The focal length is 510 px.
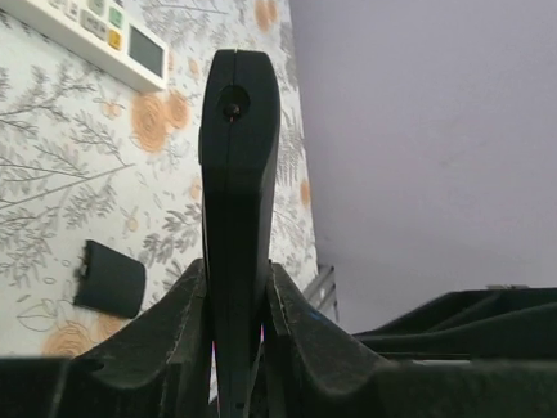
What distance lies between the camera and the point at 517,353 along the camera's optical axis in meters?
0.17

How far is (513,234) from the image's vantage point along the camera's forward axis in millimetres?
697

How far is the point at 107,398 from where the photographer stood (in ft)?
0.13

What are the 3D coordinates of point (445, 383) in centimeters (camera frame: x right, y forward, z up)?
(1.1, 3.4, -1.2)

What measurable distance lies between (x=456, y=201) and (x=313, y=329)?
0.66 meters

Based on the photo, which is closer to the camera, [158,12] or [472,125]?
[158,12]

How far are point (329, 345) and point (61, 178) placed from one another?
0.23 metres

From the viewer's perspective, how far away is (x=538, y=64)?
2.122 ft

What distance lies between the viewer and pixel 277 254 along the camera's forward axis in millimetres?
586

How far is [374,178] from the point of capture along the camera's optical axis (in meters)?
0.74

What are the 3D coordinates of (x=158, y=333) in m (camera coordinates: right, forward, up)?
(-0.021, 0.088, -0.022)

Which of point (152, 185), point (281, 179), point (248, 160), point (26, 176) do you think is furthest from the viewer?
point (281, 179)

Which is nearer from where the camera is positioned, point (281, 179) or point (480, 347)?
point (480, 347)

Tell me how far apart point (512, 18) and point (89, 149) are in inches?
22.49

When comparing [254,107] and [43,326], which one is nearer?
[254,107]

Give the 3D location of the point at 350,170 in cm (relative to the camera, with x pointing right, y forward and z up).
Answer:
(10.4, 74.7, 5.6)

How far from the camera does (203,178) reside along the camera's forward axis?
7.9 cm

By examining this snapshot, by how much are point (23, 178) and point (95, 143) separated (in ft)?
0.20

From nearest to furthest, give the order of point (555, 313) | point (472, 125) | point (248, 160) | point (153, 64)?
point (248, 160) → point (555, 313) → point (153, 64) → point (472, 125)

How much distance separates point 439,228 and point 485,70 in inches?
8.59

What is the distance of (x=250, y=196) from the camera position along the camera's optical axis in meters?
0.08

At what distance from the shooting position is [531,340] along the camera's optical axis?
0.17 m

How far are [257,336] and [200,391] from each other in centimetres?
3.4
